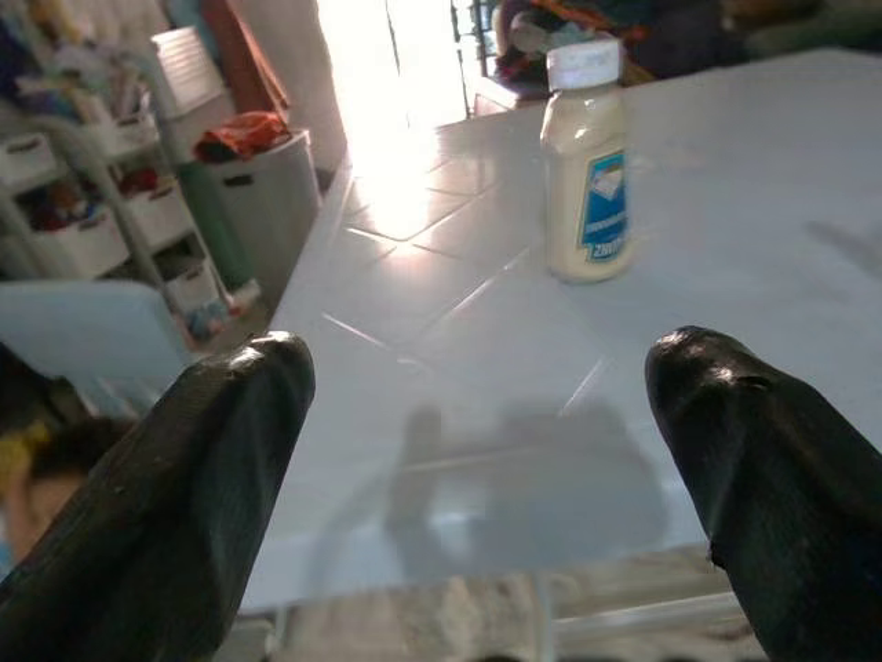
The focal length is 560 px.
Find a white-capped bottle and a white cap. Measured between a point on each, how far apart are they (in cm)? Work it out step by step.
White-capped bottle: at (583, 127), depth: about 31.1 cm
White cap: at (593, 62), depth: about 29.6 cm
Difference in the image plane: about 2.9 cm
Depth difference = 31.1 - 29.6 = 1.5 cm
Total distance = sqrt(difference in the image plane^2 + depth difference^2) = sqrt(2.9^2 + 1.5^2) = 3.3 cm
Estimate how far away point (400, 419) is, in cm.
29.8
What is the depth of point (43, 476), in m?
0.833
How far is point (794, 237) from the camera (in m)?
0.387
